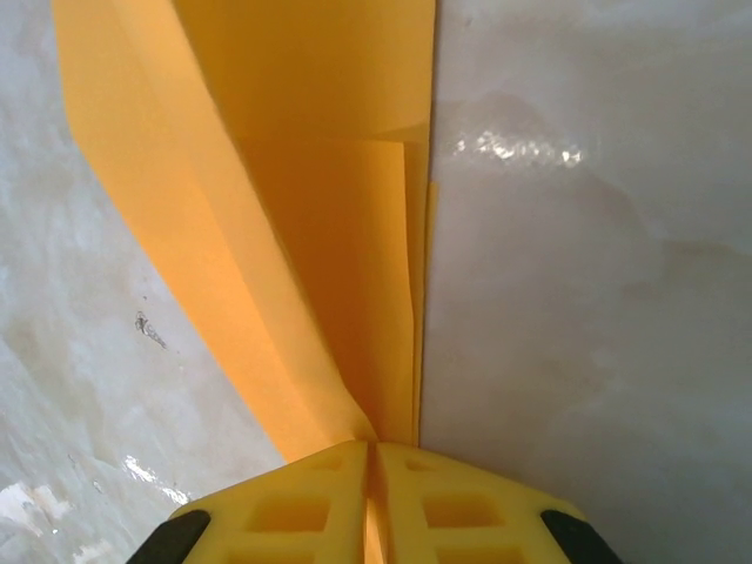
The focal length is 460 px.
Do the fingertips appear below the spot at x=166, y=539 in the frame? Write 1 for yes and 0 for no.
0

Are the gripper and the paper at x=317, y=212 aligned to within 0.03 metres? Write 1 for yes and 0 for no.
0

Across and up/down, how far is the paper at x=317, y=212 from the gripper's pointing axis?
0.011 metres to the left; 0.050 metres up

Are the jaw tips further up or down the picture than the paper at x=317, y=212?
down

